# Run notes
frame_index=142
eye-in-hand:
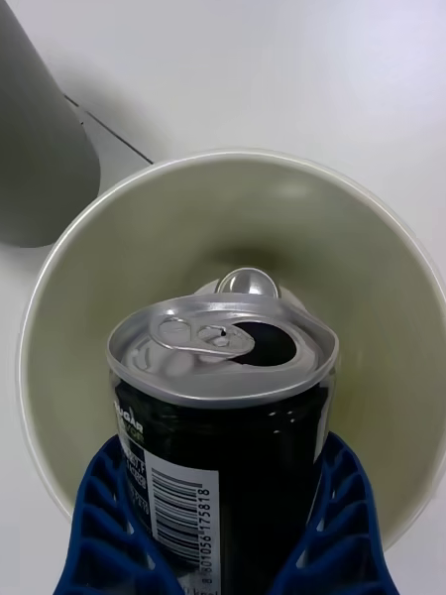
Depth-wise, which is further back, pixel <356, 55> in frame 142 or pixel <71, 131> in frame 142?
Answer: Pixel <356, 55> in frame 142.
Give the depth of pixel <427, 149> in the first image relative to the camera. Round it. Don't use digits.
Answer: Forty-four centimetres.
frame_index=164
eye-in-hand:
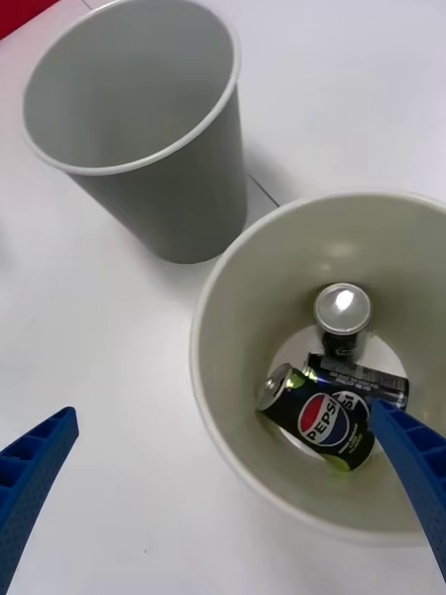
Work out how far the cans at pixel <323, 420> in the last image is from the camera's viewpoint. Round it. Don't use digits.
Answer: Thirty-five centimetres.
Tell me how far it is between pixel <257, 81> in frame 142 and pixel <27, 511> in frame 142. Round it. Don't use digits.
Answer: Fifty-three centimetres.
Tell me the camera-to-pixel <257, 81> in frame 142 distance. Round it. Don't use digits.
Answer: Forty-five centimetres.
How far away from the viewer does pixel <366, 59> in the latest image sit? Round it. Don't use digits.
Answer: Fifty-nine centimetres.
